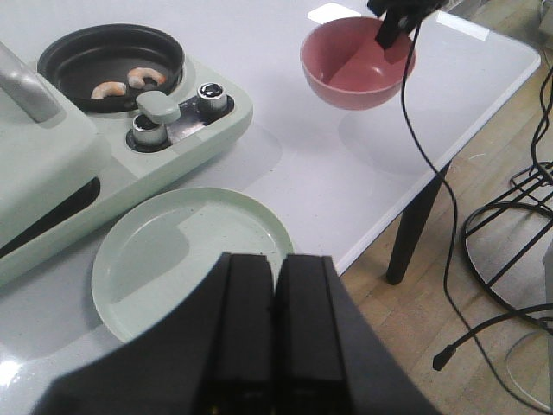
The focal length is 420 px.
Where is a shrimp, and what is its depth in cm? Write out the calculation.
Pixel: (135, 77)
Opposite edges: (127, 78), (165, 78)
Size in pixels = 165 - 127 = 38 px
Physical size: about 4.4 cm
Distance from the camera = focal length * physical size / size in pixels = 420 * 4.4 / 38 = 48.6 cm
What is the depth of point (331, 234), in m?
0.450
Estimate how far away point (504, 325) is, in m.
1.230
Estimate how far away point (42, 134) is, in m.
0.348
